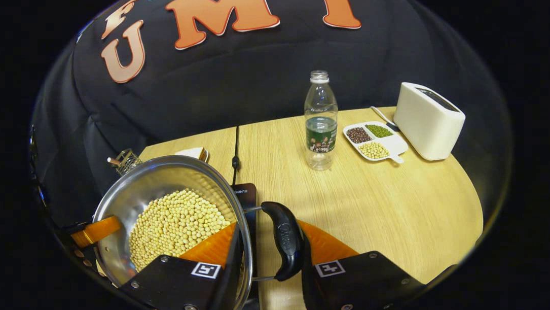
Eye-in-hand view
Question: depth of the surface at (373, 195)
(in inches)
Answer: approx. 10.8 inches

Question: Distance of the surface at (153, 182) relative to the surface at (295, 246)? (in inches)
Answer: approx. 10.1 inches

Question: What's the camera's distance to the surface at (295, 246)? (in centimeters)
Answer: approx. 9.3 centimeters

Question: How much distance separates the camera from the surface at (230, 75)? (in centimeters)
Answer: approx. 47.7 centimeters

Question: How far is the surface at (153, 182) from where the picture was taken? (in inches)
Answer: approx. 8.7 inches

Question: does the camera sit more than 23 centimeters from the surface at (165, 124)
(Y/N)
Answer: Y

